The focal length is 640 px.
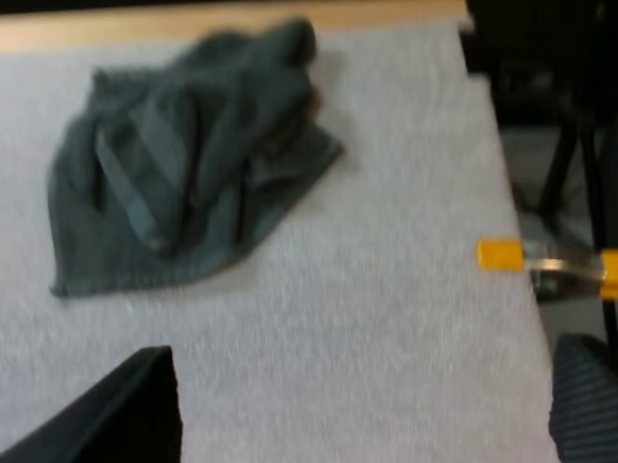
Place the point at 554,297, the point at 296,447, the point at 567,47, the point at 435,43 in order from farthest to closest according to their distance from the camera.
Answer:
the point at 567,47, the point at 435,43, the point at 554,297, the point at 296,447

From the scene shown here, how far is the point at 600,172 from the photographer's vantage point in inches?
45.11

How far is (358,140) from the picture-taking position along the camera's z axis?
1.933ft

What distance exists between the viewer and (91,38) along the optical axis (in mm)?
699

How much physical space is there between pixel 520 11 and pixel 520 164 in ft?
1.715

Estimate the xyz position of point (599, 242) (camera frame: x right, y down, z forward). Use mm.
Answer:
(521, 20, 1155)

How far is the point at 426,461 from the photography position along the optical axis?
1.389 feet

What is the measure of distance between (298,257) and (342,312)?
62mm

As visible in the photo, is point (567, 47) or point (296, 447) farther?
point (567, 47)

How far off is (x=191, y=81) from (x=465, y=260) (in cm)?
27.1

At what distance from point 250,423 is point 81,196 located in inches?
9.26

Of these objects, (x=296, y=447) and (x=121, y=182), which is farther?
(x=121, y=182)

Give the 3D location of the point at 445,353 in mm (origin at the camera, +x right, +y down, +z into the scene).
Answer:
(99, 88, 466)

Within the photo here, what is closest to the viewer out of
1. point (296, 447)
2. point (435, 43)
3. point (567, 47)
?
point (296, 447)

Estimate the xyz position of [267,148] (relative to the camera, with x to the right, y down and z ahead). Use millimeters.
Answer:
(-35, -71, 550)

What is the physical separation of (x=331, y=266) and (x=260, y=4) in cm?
36.2

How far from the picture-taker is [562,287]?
0.520 meters

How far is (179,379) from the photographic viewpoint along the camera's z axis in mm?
470

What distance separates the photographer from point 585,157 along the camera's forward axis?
45.91 inches

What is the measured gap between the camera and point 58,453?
75 mm

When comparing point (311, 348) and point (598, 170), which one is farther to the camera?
point (598, 170)

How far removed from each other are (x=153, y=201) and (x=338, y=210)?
0.152 meters

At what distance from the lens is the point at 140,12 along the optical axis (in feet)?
2.373
